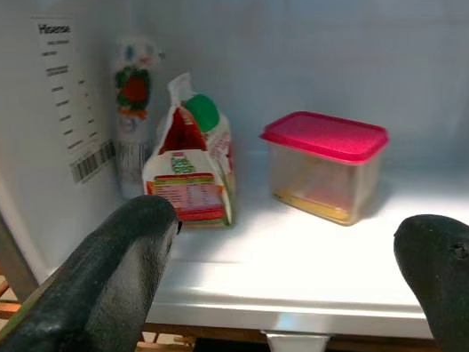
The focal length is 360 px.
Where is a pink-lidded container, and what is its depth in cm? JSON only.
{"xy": [323, 164], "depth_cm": 27.6}
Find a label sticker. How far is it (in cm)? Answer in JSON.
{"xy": [66, 99], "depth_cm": 26.0}
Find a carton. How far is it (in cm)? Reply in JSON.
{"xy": [191, 174], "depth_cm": 27.8}
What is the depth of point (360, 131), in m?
0.29
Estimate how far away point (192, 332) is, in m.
0.27
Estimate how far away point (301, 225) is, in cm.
29.9
